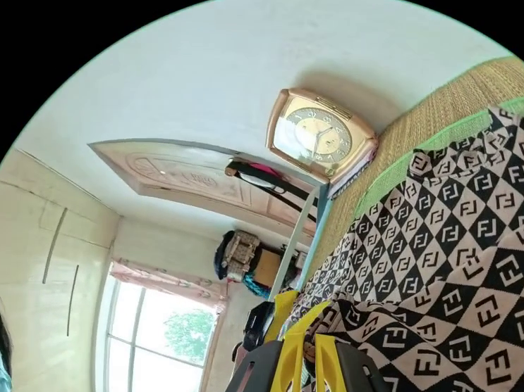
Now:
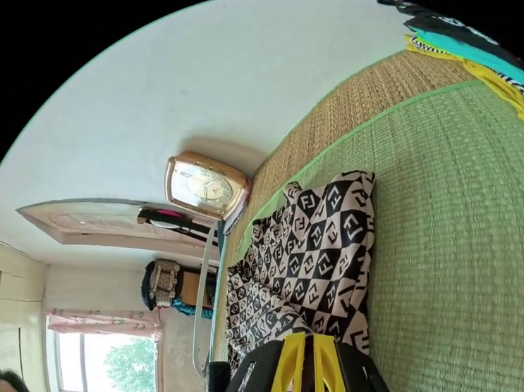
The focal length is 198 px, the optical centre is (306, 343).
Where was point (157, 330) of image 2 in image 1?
[221, 302]
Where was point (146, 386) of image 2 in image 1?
[197, 353]
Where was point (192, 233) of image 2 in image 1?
[286, 197]
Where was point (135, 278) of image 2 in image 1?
[211, 246]
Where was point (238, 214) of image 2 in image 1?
[355, 173]
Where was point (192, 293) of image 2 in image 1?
[267, 273]
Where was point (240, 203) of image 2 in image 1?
[359, 161]
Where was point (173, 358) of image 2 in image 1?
[231, 335]
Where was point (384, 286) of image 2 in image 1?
out of view
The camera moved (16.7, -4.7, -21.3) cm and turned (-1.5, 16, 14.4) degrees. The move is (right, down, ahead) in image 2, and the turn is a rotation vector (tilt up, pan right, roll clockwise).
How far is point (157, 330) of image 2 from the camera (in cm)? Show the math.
Match in image 1: (221, 302)
Lens distortion: too large to triangulate
Depth ≈ 241.6 cm
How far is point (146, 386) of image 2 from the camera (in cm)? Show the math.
Match in image 1: (197, 353)
Lens distortion: too large to triangulate
Depth ≈ 271.6 cm
